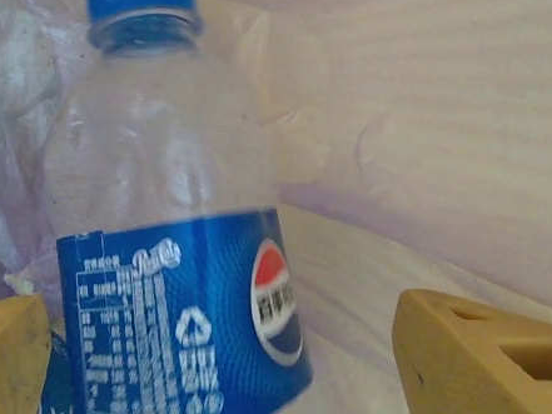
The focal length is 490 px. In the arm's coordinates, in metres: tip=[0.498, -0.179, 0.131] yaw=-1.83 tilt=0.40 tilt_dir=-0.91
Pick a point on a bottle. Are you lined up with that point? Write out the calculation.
Bottle: at (173, 209)
Where the gripper would land: (220, 315)
Offset right in the image: about -0.007 m
Offset up in the image: about 0.018 m
Image right, in the arm's axes = (cos(yaw), sin(yaw)) = (cos(-1.83), sin(-1.83)) = (-0.256, -0.967)
Image up, in the arm's axes = (-sin(yaw), cos(yaw)) = (0.967, -0.256)
Move = offset right * image right + offset up * image up = -0.007 * (-0.256, -0.967) + 0.018 * (0.967, -0.256) = (0.019, 0.002) m
New position = tip + move = (0.498, -0.179) + (0.019, 0.002) = (0.517, -0.177) m
Length of the move = sqrt(0.019^2 + 0.002^2) = 0.019 m
Lined up (within 0.02 m)? 0.019 < 0.02, so yes
